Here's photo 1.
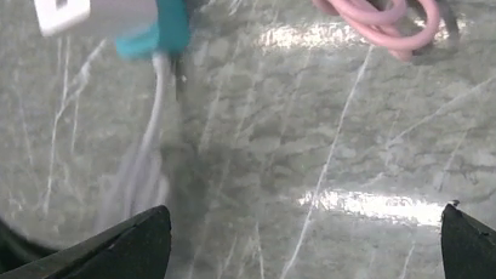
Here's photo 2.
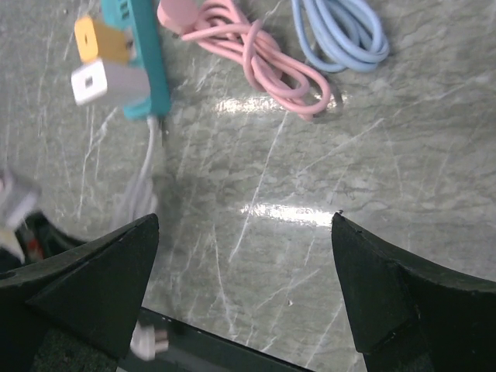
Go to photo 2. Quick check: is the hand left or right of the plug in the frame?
Right.
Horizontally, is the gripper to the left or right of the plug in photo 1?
Right.
